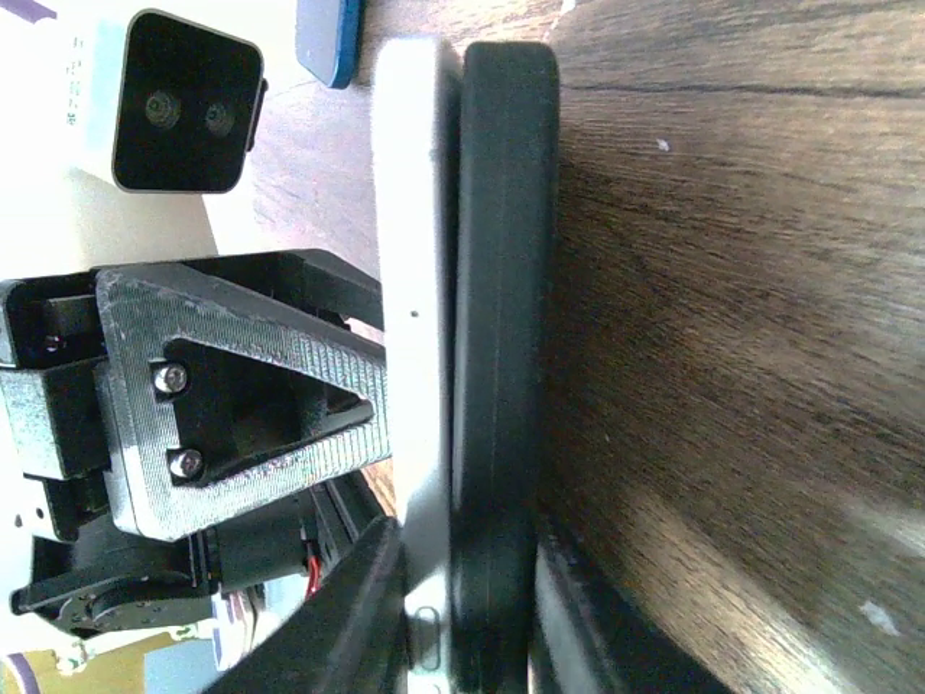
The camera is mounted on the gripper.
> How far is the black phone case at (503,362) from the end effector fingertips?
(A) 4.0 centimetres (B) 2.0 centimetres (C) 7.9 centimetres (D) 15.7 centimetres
(A)
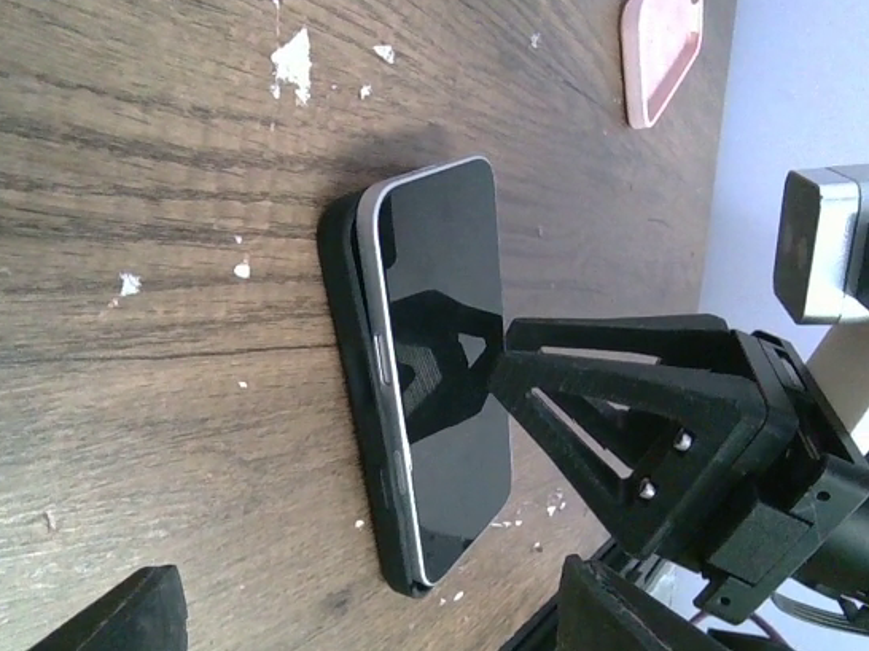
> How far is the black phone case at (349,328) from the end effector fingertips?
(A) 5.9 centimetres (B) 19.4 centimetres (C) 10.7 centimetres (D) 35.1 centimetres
(C)
